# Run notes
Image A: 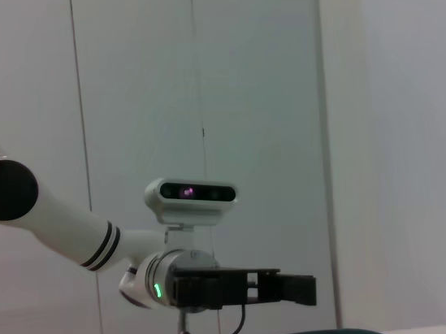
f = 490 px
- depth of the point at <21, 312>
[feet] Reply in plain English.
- Its depth is about 5.3 ft.
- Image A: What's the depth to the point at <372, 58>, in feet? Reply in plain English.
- Estimated at 3.4 ft.
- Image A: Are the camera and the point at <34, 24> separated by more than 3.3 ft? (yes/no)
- yes
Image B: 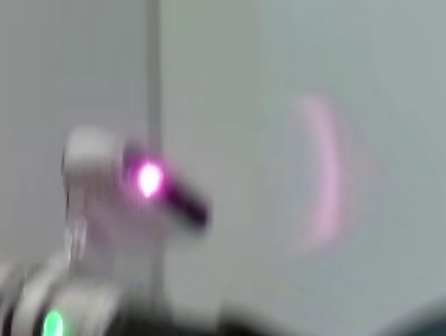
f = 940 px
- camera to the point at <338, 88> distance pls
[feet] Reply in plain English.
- Estimated at 3.3 ft.
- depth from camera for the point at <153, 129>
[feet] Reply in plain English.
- It's about 5.3 ft away.
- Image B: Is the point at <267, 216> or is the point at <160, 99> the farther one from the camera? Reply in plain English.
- The point at <160, 99>, I'd say.
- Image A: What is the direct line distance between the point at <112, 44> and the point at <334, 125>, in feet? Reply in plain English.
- approx 2.4 ft
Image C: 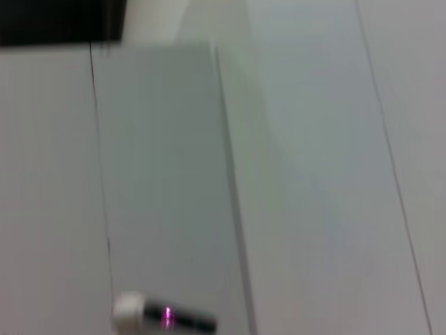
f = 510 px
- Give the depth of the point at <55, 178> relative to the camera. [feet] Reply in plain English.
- Maybe 5.0 ft.
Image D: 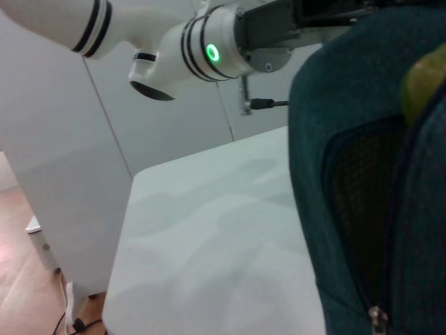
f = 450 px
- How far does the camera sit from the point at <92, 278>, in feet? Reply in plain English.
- Estimated at 5.7 ft.
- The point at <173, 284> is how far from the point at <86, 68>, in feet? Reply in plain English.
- Just about 3.9 ft.
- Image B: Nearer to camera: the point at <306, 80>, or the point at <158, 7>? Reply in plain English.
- That would be the point at <306, 80>.
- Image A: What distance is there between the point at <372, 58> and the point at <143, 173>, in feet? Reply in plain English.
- My estimate is 2.7 ft.
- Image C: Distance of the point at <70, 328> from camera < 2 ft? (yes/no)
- no
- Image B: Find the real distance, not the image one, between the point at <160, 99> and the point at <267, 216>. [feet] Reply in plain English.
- Close to 1.7 ft.
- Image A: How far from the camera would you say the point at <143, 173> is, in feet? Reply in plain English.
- I'd estimate 5.2 ft.
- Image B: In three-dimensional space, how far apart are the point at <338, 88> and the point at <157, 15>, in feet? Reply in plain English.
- ~2.3 ft
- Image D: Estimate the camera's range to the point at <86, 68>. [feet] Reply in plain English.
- Approximately 4.8 ft.
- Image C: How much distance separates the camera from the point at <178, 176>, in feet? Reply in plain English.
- I'd estimate 5.1 ft.
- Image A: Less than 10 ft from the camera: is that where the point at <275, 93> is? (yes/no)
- yes
